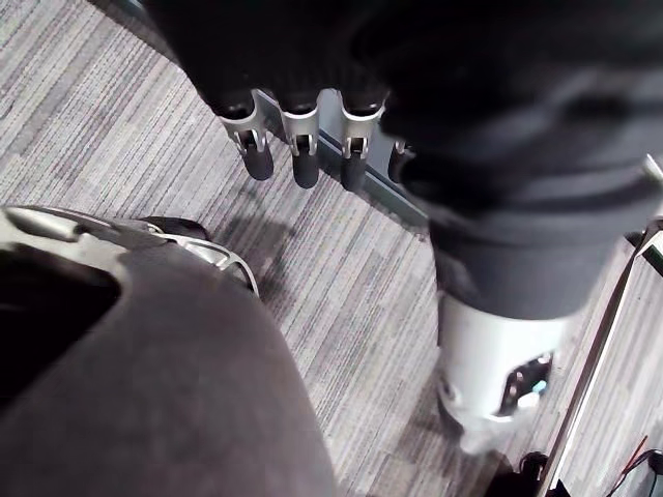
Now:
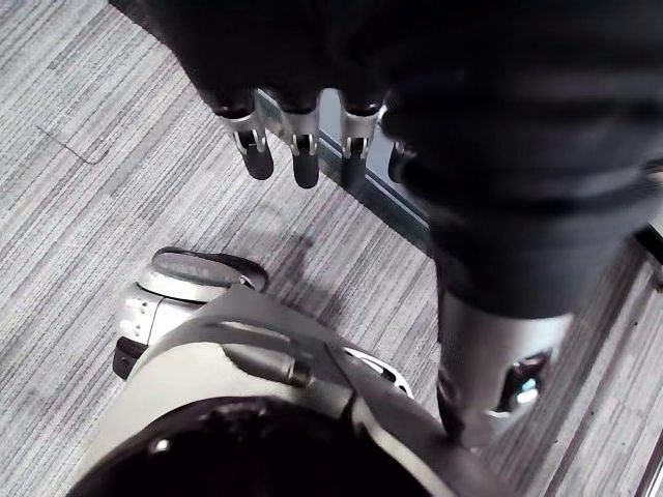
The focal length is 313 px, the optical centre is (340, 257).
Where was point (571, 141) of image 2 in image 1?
on the gripper
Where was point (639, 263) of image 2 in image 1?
hidden
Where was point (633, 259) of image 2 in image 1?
hidden
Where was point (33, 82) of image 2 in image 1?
out of view
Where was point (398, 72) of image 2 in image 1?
on the gripper
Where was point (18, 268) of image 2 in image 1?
out of view
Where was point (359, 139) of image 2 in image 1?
on the gripper
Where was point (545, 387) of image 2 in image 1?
hidden
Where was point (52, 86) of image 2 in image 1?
out of view
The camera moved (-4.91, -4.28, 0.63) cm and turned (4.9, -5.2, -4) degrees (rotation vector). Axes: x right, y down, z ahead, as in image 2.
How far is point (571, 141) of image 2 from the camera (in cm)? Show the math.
In image 1: it moves with the camera, so can't triangulate
Depth by eye: about 5.0 cm
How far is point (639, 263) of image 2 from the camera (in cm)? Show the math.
In image 1: hidden, so can't triangulate
Depth by eye: about 71.8 cm
